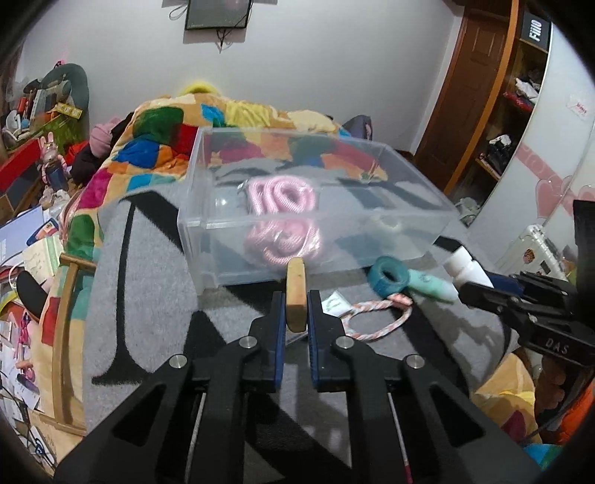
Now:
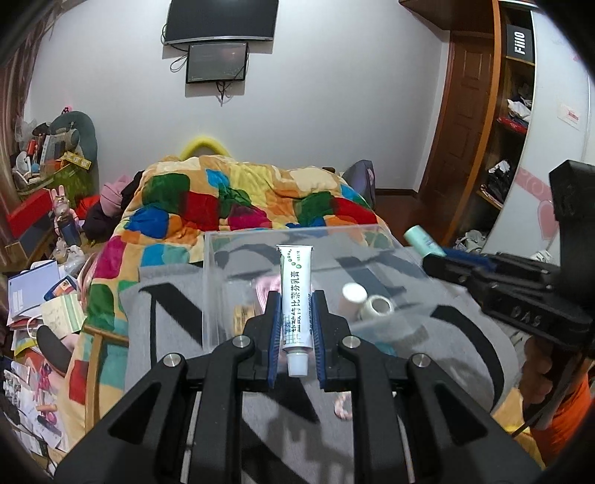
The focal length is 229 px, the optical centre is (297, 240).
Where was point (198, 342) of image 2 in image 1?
[177, 245]
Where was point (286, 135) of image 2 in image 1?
[285, 84]
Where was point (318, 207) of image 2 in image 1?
[315, 147]
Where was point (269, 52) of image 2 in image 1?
[274, 3]
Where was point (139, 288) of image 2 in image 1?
[119, 199]
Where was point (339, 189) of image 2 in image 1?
[337, 132]
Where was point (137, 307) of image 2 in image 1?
[114, 218]
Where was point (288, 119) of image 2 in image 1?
[288, 69]
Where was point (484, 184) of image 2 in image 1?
[483, 153]
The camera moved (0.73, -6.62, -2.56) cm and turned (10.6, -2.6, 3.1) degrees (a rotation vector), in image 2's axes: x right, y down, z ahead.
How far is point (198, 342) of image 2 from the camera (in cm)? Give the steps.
Match in image 1: (177, 245)
Lens distortion: too large to triangulate
Depth by eye ≈ 21.7 cm
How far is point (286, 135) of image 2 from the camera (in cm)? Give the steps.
Match in image 1: (285, 84)
Lens distortion: too large to triangulate
Depth by eye ≈ 160.1 cm
